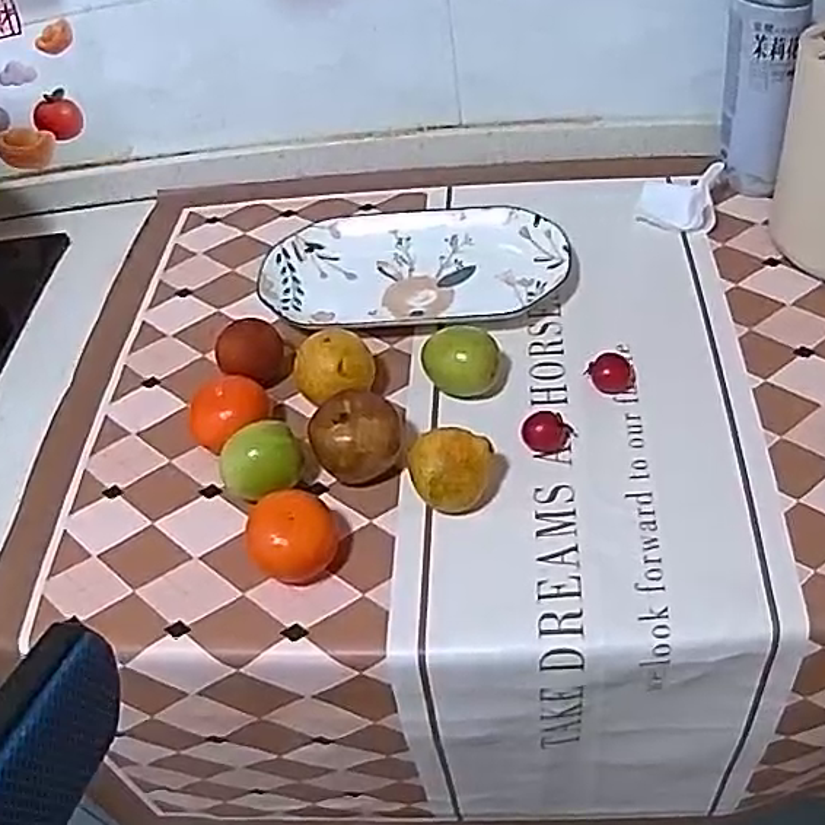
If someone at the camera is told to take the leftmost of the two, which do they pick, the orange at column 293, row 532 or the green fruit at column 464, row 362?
the orange
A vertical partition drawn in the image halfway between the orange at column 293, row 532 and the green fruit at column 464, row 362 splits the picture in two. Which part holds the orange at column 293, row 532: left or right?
left
